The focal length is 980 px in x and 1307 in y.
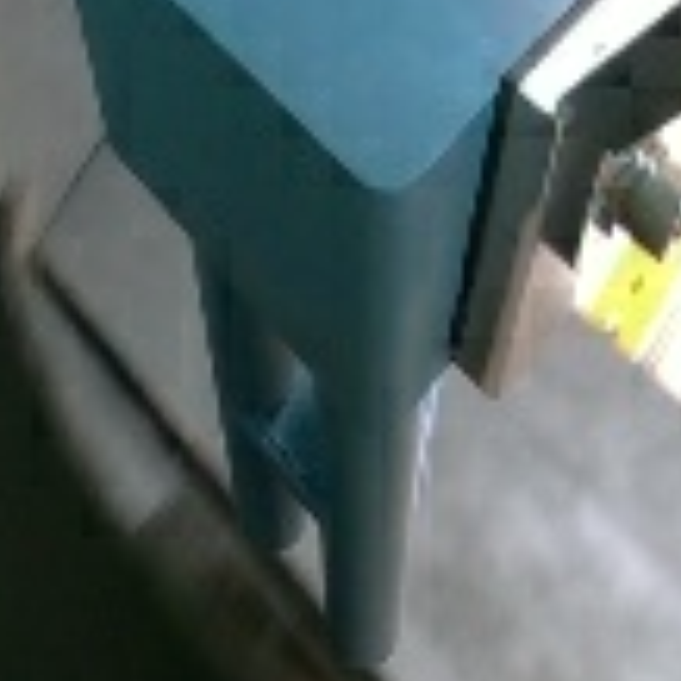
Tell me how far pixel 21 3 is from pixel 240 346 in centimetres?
34.9

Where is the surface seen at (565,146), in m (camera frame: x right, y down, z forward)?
(0.026, -0.017, 0.116)

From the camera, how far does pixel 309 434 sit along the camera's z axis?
0.645ft

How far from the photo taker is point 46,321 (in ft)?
1.437

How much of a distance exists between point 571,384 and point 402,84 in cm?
36.1

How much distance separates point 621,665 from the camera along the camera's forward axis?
38.4cm

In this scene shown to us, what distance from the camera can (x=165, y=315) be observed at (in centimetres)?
45.9

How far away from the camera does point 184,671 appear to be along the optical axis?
5.78 inches

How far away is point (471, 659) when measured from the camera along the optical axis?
1.236 feet

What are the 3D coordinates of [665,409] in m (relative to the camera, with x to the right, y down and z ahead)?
(0.150, 0.024, 0.466)

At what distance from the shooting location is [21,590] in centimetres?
16.2

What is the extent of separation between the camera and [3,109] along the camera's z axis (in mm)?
459

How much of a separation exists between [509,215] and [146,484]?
0.903 feet

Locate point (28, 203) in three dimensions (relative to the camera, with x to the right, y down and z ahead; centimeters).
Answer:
(-15.4, -5.1, 47.1)

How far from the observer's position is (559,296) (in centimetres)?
13.4
